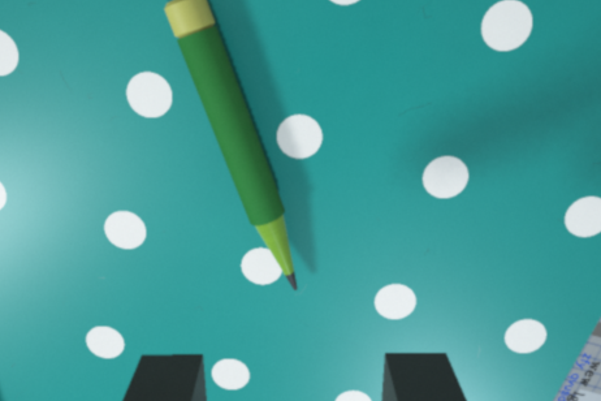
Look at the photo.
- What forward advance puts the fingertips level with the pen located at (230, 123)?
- 0.044 m
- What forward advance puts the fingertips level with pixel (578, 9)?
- 0.051 m
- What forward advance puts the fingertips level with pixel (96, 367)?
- 0.056 m
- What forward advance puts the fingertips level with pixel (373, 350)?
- 0.052 m
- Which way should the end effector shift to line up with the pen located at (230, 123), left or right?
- Left
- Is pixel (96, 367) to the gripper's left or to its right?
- Left
